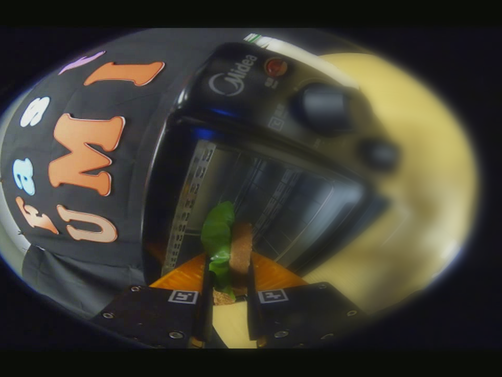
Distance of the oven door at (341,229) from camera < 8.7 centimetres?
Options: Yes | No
No
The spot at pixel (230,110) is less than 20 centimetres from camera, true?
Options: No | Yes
Yes
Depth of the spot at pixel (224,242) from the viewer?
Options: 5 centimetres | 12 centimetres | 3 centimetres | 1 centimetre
12 centimetres
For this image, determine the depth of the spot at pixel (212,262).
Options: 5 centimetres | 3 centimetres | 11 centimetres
11 centimetres
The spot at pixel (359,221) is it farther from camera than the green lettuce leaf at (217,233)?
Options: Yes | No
Yes
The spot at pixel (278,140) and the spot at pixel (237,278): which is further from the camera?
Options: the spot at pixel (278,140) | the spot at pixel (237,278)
the spot at pixel (237,278)
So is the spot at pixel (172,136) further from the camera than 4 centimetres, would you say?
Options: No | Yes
Yes
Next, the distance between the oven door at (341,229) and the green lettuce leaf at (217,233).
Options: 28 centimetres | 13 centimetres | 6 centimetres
13 centimetres
